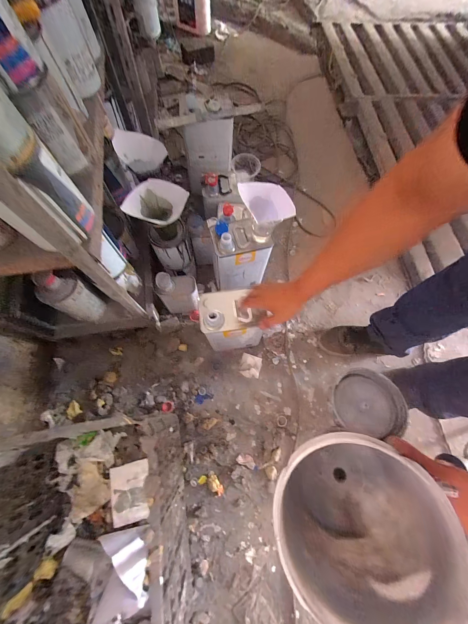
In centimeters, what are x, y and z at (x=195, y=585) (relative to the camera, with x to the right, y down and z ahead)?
(-9.6, 68.4, 59.3)

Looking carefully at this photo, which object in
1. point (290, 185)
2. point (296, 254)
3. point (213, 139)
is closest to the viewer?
point (213, 139)

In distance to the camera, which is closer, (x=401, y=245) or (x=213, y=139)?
(x=401, y=245)

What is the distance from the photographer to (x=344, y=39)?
1.55 m

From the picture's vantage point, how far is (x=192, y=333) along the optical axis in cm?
81.4

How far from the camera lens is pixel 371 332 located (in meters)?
0.75

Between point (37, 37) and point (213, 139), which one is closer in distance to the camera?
point (37, 37)

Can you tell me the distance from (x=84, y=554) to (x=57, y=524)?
0.10 m

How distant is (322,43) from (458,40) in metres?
0.93

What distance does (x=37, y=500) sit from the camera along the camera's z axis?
556 millimetres

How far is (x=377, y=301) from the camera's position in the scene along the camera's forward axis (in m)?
0.91

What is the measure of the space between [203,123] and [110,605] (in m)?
1.26

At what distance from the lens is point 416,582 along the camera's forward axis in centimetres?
13.5

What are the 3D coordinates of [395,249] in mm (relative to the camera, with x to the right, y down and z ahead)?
(223, -86, 328)

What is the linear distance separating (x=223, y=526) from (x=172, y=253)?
761mm

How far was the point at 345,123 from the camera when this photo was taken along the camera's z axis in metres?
1.21

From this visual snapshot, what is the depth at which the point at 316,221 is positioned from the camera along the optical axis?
1.08m

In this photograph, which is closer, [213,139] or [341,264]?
[341,264]

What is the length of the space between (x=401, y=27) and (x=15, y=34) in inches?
102.53

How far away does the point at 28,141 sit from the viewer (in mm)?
273

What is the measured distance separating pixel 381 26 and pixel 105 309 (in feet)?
8.81

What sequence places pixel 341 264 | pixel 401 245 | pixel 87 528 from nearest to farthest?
pixel 401 245 → pixel 341 264 → pixel 87 528

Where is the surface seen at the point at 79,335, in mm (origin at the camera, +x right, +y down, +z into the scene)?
(-465, 69, 713)
